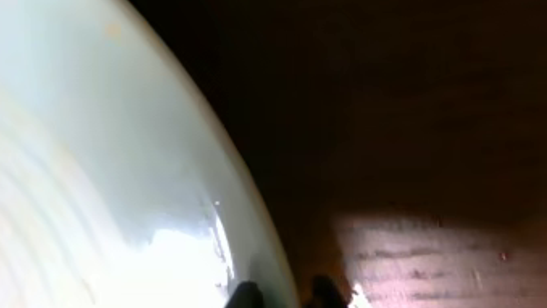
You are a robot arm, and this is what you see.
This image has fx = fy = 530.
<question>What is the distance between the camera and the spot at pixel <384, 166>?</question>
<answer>4.1 in</answer>
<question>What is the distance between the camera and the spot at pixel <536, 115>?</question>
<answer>3.7 in</answer>
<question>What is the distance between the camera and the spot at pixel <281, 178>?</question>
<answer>4.3 in</answer>
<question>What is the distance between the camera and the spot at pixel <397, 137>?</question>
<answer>4.0 in</answer>
